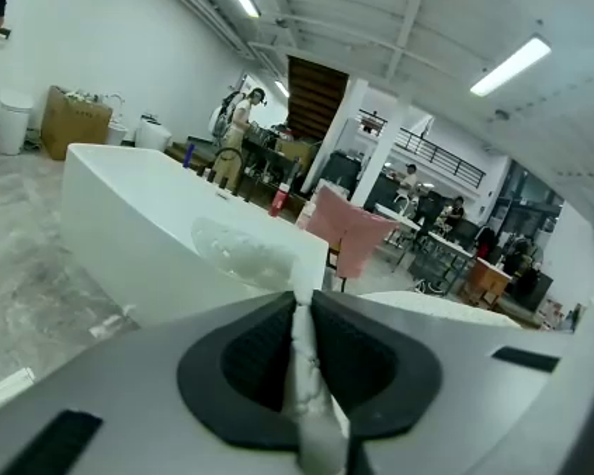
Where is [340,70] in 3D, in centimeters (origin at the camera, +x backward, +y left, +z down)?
(-280.3, -73.8, -274.9)

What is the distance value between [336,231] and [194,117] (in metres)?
3.784

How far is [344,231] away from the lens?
4.774ft

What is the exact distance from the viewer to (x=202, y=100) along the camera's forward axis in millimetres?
3388

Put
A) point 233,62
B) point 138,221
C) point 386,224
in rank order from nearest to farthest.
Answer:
point 138,221
point 386,224
point 233,62

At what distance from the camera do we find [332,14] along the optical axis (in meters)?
1.697

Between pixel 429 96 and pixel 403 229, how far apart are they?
2.150 meters

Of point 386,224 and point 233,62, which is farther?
point 233,62

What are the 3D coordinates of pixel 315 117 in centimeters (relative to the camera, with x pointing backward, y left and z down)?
(-422.0, -40.9, -267.2)

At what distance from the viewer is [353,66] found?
2.615m

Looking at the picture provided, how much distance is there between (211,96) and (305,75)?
6.488ft

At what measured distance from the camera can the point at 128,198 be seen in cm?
67.5

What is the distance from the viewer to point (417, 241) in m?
3.632

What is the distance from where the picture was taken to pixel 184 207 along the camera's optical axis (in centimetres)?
86.1

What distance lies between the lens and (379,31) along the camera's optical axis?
1.689m

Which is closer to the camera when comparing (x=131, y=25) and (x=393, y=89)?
(x=131, y=25)

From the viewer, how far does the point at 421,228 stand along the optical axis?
3358 mm

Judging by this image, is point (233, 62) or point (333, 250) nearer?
point (333, 250)

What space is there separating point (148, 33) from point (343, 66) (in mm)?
3022

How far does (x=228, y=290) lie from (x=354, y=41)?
11.047 feet

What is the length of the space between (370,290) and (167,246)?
206.9cm

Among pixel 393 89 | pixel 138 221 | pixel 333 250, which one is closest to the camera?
pixel 138 221

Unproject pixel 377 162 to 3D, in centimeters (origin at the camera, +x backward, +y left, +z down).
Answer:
(-294.0, -122.3, -110.9)
